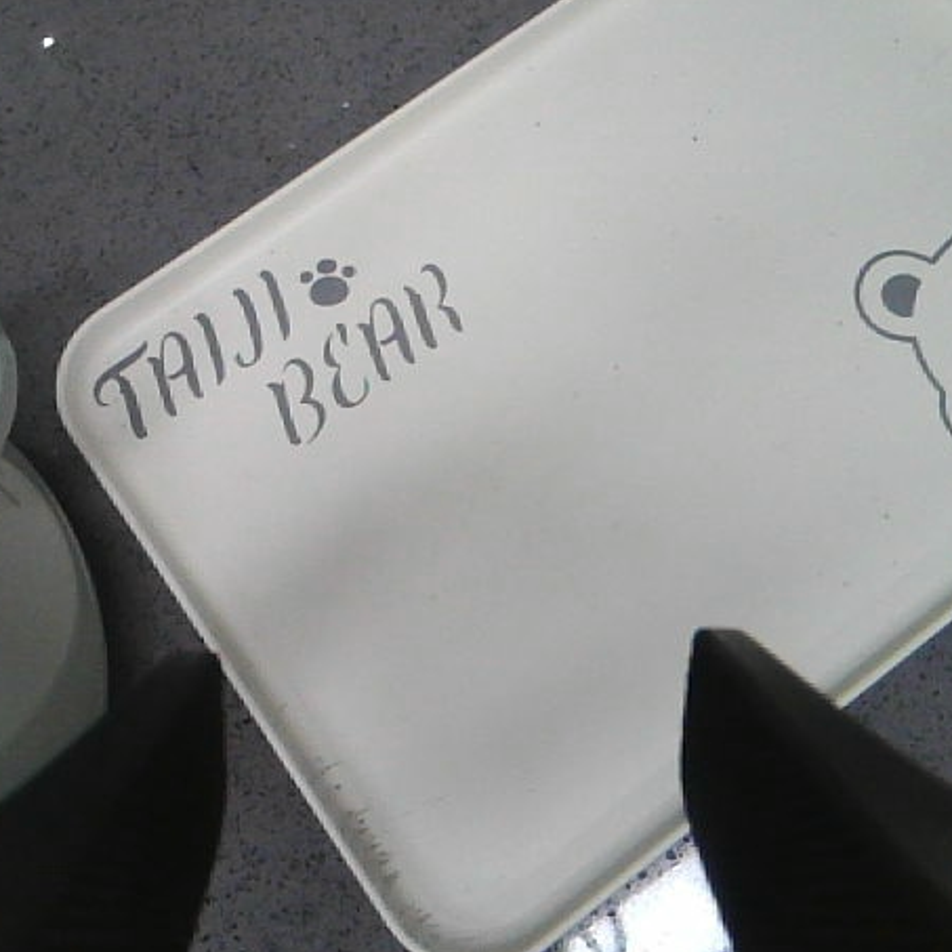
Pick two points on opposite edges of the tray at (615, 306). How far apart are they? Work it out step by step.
True size ~ 27.0 cm
Edge pixels: (459, 73), (867, 682)
Size in the image = sqrt((867 - 459)**2 + (682 - 73)**2) = 733 px
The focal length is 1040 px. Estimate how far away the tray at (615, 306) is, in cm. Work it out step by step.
Depth = focal length * true size / size in the image = 1040 * 27.0 / 733 = 38.3 cm
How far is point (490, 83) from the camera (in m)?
0.414
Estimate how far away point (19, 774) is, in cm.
27.8
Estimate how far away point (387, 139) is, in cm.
40.9
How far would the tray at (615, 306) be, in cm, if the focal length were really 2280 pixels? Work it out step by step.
Depth = focal length * true size / size in the image = 2280 * 27.0 / 733 = 84.0 cm
